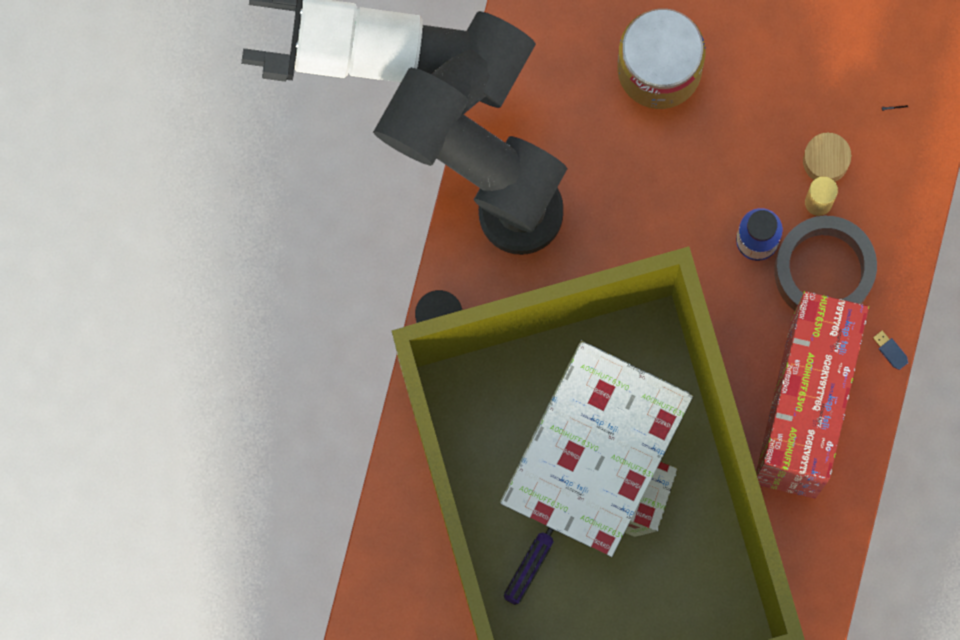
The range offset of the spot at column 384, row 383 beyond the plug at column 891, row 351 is 0.65 m.
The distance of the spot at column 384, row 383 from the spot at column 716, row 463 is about 0.75 m.
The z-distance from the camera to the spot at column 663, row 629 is 4.23 m.
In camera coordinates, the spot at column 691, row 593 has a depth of 4.23 m.
